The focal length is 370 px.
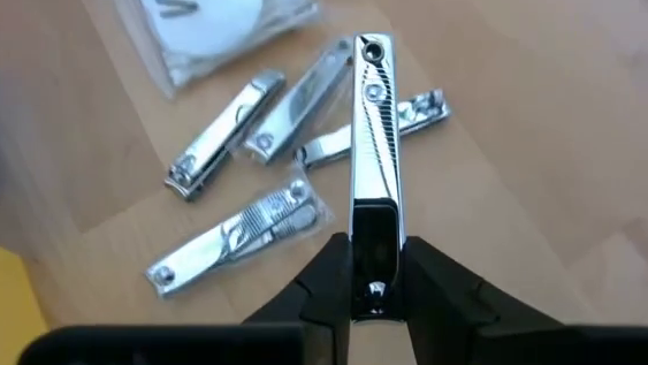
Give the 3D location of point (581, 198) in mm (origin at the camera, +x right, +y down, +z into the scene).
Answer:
(123, 8, 172)

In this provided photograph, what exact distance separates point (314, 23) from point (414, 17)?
55mm

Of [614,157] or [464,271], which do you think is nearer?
[464,271]

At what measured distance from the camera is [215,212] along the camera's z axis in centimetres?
17.6

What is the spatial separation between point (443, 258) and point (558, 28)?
18.1cm

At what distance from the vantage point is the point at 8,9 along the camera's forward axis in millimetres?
212

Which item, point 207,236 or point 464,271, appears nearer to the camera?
point 464,271

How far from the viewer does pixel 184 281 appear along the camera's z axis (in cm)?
16.1

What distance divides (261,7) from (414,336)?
165 millimetres

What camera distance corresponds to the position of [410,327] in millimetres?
90

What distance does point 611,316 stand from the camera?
0.16 metres

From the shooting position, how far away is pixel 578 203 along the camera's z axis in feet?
0.56

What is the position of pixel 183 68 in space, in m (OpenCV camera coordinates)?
(-0.070, -0.056, 0.187)

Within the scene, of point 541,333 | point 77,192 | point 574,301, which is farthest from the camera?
point 77,192

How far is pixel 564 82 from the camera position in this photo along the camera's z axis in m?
0.19

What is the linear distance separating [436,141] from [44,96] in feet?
0.67

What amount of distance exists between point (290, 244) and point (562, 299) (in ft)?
0.41

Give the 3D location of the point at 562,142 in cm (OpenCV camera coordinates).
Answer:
(11.9, -2.0, 18.0)

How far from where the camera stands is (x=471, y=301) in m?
0.07

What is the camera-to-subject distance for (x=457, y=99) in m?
0.19

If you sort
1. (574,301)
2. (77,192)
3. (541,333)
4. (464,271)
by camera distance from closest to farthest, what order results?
(541,333) < (464,271) < (574,301) < (77,192)

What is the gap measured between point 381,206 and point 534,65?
0.494ft

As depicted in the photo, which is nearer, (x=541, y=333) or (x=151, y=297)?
(x=541, y=333)
